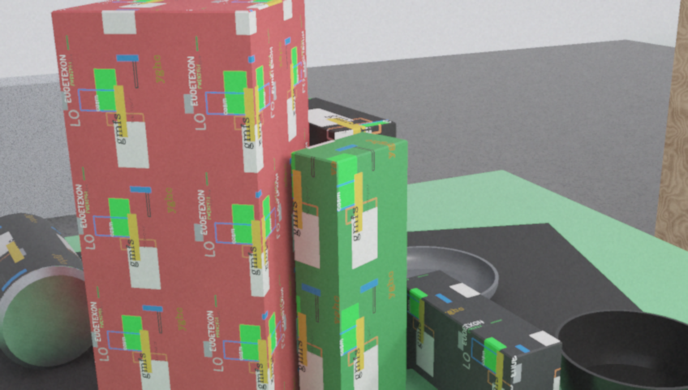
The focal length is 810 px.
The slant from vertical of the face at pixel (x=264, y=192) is 0°.
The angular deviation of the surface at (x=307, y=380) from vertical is 0°.
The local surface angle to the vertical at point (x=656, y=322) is 1°.
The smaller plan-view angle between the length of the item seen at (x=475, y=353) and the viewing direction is 28°.
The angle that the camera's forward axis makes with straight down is 72°.
